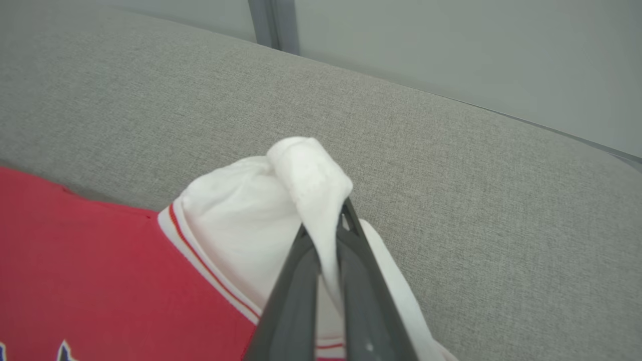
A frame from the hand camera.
How far from point (78,260) is point (448,224) (mm)?
Looks like 245 millimetres.
Say the depth of point (272,40). Give it in mm.
Somewhere near 574 millimetres.
Is it the case that point (530,93) lies farther from the camera than point (414,160)?
Yes
Depth of point (558,74) from the viewer (mm)?
Close to 441 millimetres.
What is the depth value of point (78,260) (mm)?
About 142 millimetres.
Say which is nearer to the lens: point (448,224) or point (411,21).
Point (448,224).
